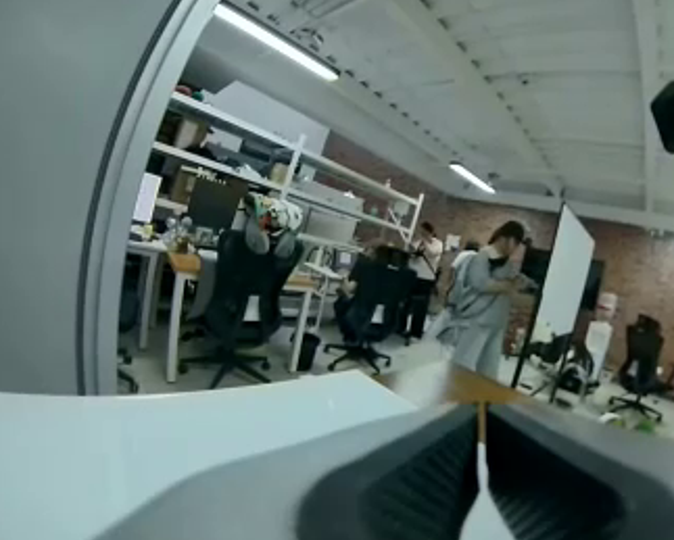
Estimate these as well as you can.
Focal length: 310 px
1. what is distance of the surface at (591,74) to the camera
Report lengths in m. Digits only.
1.46
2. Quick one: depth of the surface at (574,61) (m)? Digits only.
1.45
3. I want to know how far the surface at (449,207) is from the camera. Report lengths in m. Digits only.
4.20
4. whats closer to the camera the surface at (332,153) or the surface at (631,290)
surface at (631,290)
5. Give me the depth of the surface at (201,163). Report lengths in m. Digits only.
2.14
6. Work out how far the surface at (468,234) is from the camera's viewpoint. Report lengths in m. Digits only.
3.99
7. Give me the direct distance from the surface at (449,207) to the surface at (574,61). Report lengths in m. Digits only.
2.82
